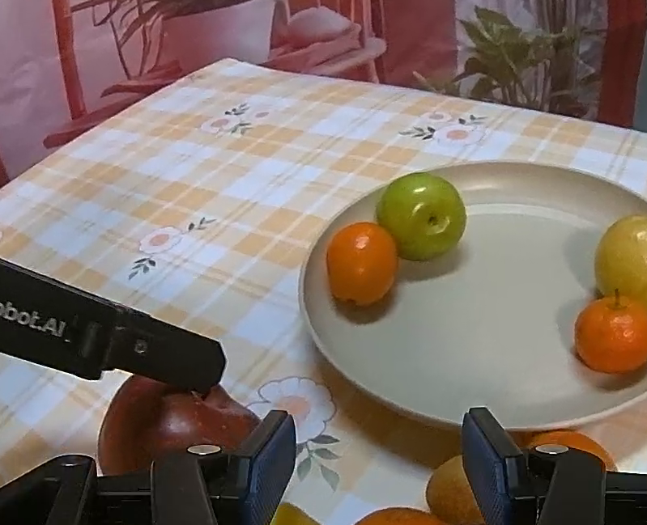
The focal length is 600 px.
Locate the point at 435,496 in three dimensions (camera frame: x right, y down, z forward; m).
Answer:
(0.037, 0.080, 0.192)

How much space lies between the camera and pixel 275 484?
0.111 meters

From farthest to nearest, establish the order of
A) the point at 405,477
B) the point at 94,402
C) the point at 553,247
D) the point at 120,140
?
the point at 120,140
the point at 553,247
the point at 94,402
the point at 405,477

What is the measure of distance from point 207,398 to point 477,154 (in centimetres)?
29.1

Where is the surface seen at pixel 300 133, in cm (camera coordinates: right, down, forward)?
(-1.9, -10.5, 48.5)

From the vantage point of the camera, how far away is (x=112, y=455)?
19.6cm

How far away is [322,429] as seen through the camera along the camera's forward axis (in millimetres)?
248

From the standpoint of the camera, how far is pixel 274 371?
0.920 feet

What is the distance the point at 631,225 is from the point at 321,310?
0.150m

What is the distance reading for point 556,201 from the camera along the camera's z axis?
0.330 metres

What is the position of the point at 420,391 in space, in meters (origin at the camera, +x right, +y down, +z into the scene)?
(0.041, 0.055, 0.251)

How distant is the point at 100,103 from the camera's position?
708mm

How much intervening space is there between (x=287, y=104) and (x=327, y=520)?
0.407m

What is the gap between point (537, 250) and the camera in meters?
0.311

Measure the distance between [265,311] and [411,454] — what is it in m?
0.118

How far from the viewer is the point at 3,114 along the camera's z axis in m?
0.658

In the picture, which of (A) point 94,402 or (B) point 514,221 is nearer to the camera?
(A) point 94,402

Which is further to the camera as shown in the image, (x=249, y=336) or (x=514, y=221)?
(x=514, y=221)

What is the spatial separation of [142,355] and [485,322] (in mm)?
166

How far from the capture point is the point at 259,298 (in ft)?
1.063

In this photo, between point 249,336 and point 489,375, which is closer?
point 489,375

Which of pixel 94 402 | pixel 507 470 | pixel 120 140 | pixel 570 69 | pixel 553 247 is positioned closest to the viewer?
pixel 507 470

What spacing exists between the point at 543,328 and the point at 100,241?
0.964ft
